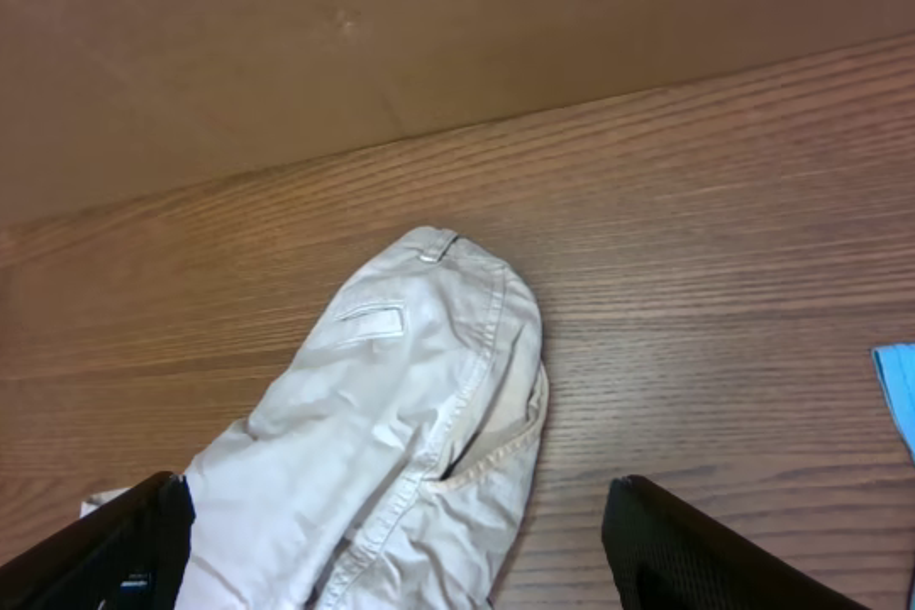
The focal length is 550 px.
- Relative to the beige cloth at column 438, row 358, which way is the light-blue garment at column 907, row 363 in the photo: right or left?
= right
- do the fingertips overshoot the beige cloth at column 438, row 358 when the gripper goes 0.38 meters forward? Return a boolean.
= True
